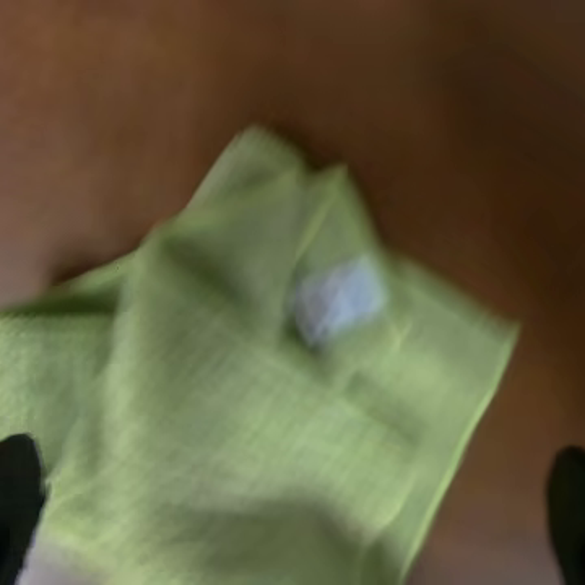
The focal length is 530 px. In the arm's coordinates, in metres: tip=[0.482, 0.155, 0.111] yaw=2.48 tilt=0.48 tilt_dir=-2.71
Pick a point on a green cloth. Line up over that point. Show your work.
Green cloth: at (251, 411)
Where the gripper would land: (223, 379)
Error right in the picture ≈ 0.011 m
Error up in the picture ≈ -0.014 m
Picture right, in the arm's axes = (cos(yaw), sin(yaw)) = (cos(2.48), sin(2.48)) = (-0.789, 0.614)
Picture up, in the arm's axes = (-sin(yaw), cos(yaw)) = (-0.614, -0.789)
Move = error right × picture right + error up × picture up = 0.011 × (-0.789, 0.614) + (-0.014) × (-0.614, -0.789) = (0.000, 0.018) m
Goal = tip + move = (0.482, 0.155) + (0.000, 0.018) = (0.482, 0.173) m
Distance to move = √(0.000² + 0.018²) = 0.018 m
Lined up before moving (within 0.02 m)? 0.018 < 0.02, so yes
